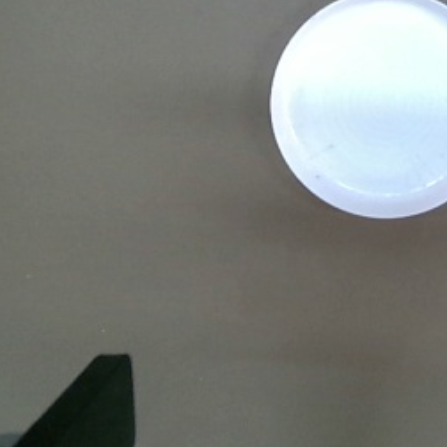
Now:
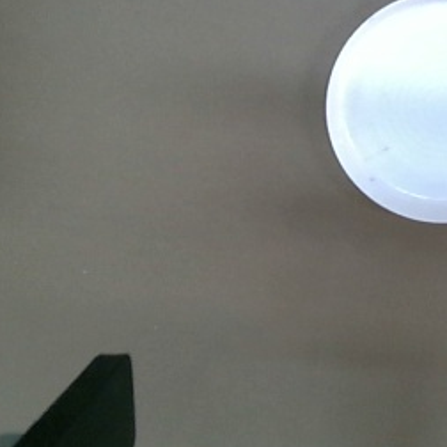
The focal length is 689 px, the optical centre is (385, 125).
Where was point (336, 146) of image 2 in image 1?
[281, 144]
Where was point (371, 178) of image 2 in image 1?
[317, 175]
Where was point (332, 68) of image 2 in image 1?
[276, 67]
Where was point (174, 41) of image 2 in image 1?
[117, 42]
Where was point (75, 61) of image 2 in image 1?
[16, 63]
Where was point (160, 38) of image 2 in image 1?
[103, 39]
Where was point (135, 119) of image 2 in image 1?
[79, 121]
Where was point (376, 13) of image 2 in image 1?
[319, 12]
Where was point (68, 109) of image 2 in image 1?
[9, 111]
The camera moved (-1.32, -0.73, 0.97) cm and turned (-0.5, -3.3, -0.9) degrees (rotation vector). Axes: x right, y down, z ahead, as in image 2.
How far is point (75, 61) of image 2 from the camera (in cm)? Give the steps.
Same point in image 1: (16, 63)
Lens distortion: small
With the camera's turn undone = (16, 63) rotated by (0.5, 3.3, 0.9) degrees = (66, 53)
Disparity in x = 66 - 75 = -9 px, too small to triangulate
Estimated depth ~ 55.6 cm
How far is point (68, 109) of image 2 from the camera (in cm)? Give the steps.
Same point in image 1: (9, 111)
Lens distortion: small
With the camera's turn undone = (9, 111) rotated by (0.5, 3.3, 0.9) degrees = (59, 100)
Disparity in x = 59 - 68 = -9 px, too small to triangulate
Estimated depth ~ 56.4 cm
